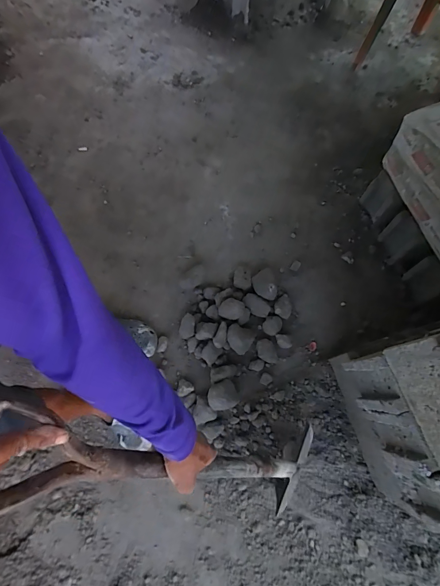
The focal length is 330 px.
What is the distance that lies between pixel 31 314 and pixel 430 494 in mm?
890

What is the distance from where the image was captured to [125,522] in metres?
1.007

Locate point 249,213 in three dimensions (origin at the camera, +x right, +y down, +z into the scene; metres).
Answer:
(0.117, -0.311, 1.308)

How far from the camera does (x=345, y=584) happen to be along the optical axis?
97.5 cm

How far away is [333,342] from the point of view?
1198mm

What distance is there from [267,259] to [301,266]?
0.133m

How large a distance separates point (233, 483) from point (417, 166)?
43.74 inches

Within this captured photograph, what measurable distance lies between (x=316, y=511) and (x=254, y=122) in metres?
1.480

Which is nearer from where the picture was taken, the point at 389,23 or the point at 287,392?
the point at 287,392

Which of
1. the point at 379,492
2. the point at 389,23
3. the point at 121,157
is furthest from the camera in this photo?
the point at 389,23

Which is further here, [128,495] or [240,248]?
[240,248]

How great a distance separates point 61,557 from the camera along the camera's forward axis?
38.63 inches

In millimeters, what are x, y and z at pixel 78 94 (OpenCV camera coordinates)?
(-662, -928, 1567)

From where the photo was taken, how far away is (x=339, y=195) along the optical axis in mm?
1371

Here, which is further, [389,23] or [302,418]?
[389,23]

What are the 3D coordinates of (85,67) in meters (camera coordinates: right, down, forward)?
(-0.644, -1.083, 1.610)

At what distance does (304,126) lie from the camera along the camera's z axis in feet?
4.844

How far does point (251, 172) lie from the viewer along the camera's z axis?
4.456 feet

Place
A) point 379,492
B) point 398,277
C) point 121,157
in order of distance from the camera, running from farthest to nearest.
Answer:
point 121,157, point 398,277, point 379,492

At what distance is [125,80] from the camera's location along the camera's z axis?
152.5cm

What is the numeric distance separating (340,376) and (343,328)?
0.715 feet

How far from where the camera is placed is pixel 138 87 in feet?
4.983

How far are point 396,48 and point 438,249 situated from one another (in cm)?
131.7
